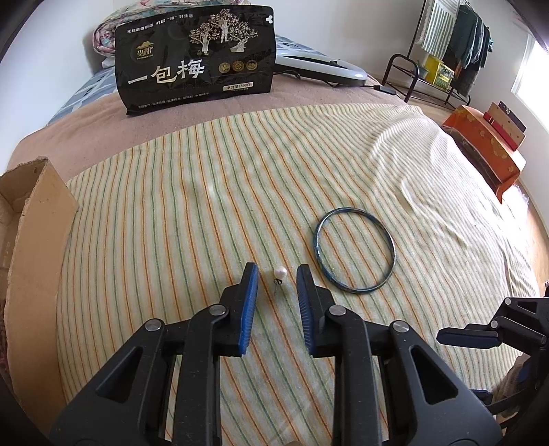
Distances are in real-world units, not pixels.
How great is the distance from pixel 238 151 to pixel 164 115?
142 mm

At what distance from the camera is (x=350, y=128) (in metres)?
0.24

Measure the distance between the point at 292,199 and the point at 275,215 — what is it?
2.1 centimetres

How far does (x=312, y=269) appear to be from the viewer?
13.6 centimetres

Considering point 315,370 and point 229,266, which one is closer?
point 315,370

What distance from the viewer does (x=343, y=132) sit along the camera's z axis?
0.774 feet

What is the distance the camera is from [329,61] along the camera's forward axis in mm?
439

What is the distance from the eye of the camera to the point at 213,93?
0.26 m

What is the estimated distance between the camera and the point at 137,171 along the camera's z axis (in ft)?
0.56

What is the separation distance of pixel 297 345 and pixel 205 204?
0.12 metres

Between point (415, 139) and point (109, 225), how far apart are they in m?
0.40

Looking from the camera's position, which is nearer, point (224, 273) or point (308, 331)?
point (308, 331)

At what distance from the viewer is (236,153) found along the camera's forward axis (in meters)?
0.19

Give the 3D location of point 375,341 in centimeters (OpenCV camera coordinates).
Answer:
(3.7, 4.6, 6.2)

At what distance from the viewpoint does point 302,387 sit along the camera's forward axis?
9.2 centimetres

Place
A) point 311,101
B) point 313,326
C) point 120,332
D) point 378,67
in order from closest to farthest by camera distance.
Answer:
1. point 313,326
2. point 120,332
3. point 311,101
4. point 378,67

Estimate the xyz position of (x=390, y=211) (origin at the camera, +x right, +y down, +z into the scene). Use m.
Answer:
(0.105, -0.005, 0.174)

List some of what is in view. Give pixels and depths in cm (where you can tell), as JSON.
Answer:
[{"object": "orange stool", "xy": [484, 151]}, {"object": "black snack bag", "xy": [196, 58], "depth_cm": 21.5}, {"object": "striped cloth", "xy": [206, 192], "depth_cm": 16.3}, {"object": "blue bangle", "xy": [355, 249]}, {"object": "open cardboard box", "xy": [31, 223]}, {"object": "small pearl earring", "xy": [279, 273], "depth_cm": 12.9}]
